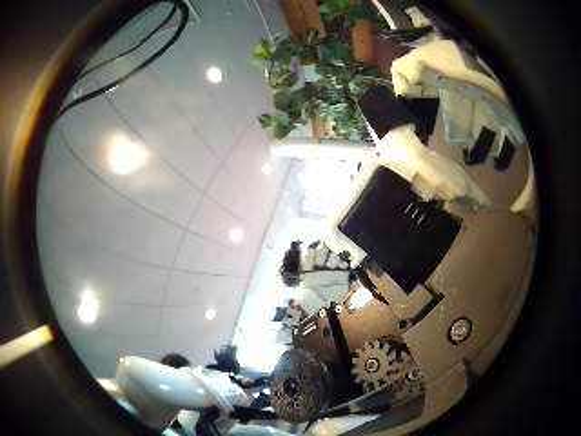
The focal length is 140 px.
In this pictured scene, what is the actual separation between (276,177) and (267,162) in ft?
1.86

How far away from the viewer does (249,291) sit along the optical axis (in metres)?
2.93

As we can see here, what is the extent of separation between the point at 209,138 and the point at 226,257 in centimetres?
191.8

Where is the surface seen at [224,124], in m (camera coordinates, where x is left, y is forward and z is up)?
(0.973, 1.784, 1.412)

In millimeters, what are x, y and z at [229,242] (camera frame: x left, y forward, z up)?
(1004, 2296, -492)

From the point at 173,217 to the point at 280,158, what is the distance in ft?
9.79

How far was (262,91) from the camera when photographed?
7.818 feet

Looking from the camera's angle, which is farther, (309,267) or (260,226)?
(260,226)

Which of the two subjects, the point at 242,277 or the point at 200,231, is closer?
the point at 200,231

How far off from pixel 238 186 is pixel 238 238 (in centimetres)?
98.0

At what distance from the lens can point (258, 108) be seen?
94.89 inches

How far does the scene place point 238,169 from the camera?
89.66 inches

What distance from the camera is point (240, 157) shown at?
2.26 m

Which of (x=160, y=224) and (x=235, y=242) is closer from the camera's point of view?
(x=160, y=224)

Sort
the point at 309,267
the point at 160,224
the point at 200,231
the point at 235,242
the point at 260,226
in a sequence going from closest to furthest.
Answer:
the point at 309,267 < the point at 160,224 < the point at 200,231 < the point at 235,242 < the point at 260,226

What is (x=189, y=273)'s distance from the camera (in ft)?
5.17

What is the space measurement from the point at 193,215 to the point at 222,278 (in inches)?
50.18

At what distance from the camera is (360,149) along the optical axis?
2.63m

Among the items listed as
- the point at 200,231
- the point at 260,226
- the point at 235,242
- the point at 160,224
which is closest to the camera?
the point at 160,224

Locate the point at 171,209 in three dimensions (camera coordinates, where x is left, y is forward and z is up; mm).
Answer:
(1352, 1313, 58)

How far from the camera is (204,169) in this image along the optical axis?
5.433 feet

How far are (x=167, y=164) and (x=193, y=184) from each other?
1.400 feet

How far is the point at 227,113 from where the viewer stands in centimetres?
178.7
